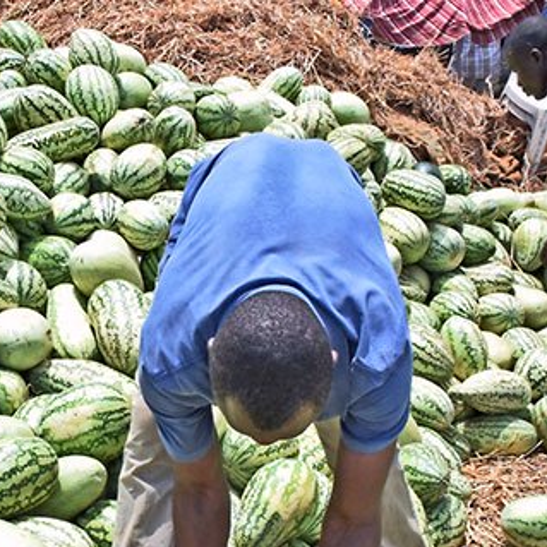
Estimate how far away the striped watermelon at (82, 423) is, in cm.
355.3
